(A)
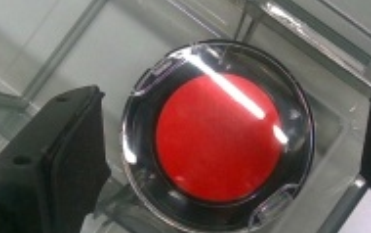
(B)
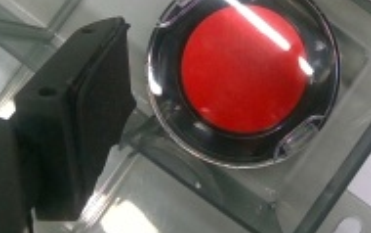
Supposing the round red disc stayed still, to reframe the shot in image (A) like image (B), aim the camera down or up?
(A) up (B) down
(B) down
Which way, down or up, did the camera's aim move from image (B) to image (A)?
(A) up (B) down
(A) up
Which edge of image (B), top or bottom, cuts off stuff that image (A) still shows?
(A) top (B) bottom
(A) top
